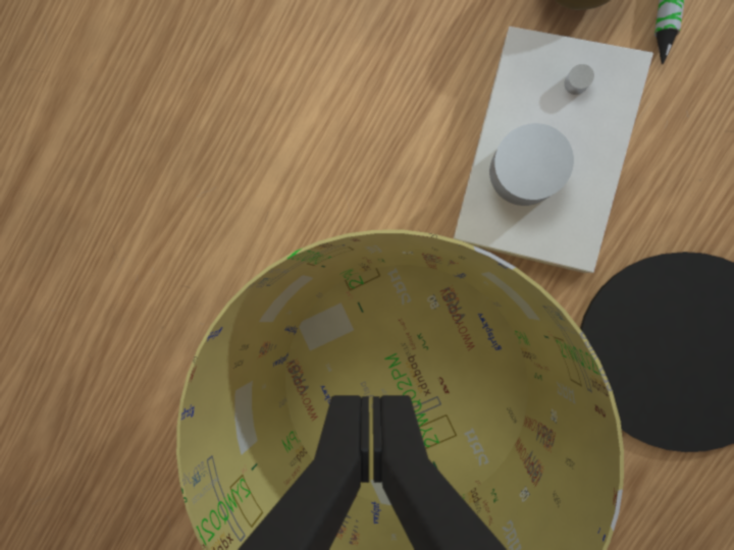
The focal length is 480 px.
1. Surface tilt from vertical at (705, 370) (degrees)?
90
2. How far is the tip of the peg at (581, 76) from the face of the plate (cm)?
0.8
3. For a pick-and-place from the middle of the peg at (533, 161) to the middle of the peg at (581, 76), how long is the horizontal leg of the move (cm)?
4.6
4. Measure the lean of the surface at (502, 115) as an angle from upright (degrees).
90
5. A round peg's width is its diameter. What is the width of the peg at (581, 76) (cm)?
1.1
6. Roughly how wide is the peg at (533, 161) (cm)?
3.3
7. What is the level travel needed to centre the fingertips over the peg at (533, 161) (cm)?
10.3
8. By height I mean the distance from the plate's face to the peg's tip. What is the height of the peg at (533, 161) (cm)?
1.9
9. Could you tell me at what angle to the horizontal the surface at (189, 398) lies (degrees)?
89
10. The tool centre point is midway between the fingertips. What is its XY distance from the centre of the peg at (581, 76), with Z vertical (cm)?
14.9
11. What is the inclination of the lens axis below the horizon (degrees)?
83
